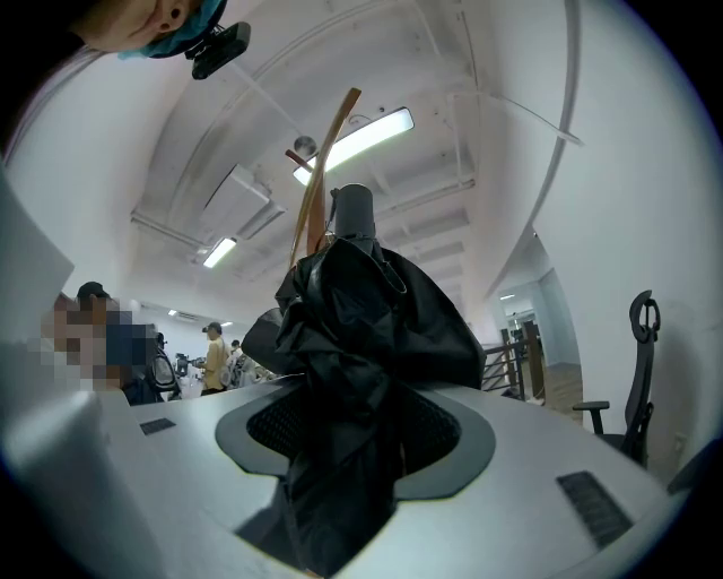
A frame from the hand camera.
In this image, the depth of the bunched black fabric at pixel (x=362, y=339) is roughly nine centimetres.
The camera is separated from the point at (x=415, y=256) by four hundred twenty-two centimetres.
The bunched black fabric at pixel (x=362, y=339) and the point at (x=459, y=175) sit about two hundred ninety-three centimetres from each other.
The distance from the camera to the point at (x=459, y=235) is three hundred fifty-one centimetres.
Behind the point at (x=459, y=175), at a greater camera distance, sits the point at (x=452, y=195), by fifty-nine centimetres.
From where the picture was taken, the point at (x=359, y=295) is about ten centimetres away.
